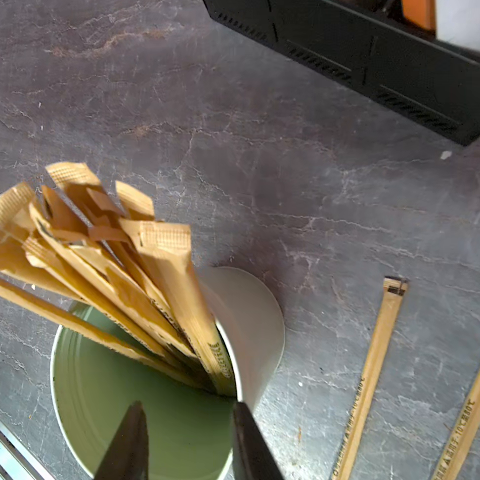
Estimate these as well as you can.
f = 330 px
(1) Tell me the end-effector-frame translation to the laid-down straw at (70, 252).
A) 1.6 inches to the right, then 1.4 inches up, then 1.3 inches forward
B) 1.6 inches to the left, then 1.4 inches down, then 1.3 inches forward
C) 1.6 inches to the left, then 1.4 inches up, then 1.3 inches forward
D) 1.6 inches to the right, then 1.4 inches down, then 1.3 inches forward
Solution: C)
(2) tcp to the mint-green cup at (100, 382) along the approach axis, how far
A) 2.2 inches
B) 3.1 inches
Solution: B)
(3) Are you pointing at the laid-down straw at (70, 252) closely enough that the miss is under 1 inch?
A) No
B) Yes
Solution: A)
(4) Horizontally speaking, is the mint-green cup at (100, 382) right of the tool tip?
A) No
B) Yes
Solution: A)
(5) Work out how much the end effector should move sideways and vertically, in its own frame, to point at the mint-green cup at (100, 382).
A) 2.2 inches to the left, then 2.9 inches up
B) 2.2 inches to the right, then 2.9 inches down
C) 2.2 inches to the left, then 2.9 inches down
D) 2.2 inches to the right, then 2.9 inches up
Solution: C)
